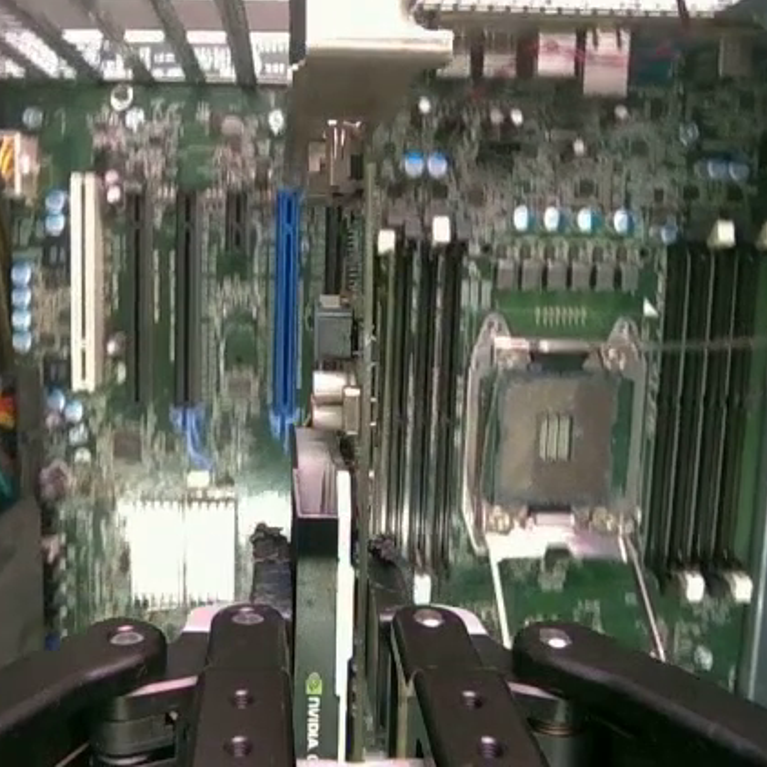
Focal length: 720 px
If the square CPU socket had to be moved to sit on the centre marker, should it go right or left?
left
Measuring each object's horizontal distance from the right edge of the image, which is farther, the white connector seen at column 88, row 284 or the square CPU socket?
the white connector
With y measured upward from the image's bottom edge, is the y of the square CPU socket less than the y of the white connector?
yes
